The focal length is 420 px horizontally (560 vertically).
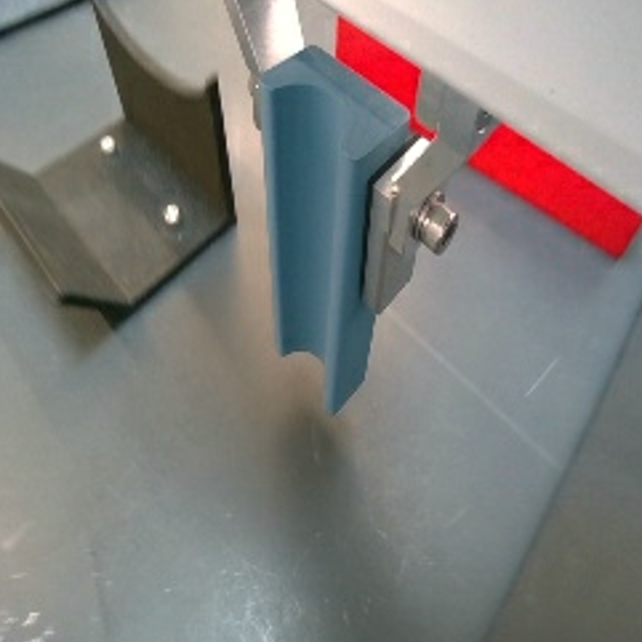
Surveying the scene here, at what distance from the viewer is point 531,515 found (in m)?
0.187

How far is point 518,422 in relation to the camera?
0.208 metres

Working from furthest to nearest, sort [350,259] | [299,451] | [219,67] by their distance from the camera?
[219,67], [299,451], [350,259]

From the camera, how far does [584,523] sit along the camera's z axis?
6.58 inches

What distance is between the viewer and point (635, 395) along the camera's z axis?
0.643 feet

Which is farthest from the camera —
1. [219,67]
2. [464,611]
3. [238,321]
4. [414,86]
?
[219,67]

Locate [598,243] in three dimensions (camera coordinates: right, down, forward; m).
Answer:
(0.175, -0.037, 0.262)

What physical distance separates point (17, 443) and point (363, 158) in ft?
0.641

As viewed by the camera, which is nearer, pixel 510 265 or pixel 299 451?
pixel 299 451

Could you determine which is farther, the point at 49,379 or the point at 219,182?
the point at 219,182

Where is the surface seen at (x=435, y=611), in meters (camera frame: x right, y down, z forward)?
(0.047, 0.089, 0.169)

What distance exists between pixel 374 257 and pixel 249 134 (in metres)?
0.216

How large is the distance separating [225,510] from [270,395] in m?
0.047

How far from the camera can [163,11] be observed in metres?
0.393

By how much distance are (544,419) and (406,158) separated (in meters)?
0.149

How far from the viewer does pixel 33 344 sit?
0.221m

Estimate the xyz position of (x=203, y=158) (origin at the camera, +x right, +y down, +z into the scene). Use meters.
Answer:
(-0.069, -0.072, 0.244)

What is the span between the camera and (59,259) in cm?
21.3

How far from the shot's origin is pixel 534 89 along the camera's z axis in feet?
0.217

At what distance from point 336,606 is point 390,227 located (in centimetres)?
12.0

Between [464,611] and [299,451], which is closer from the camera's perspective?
[464,611]

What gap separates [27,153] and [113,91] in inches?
2.93

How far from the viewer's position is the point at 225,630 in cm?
16.4
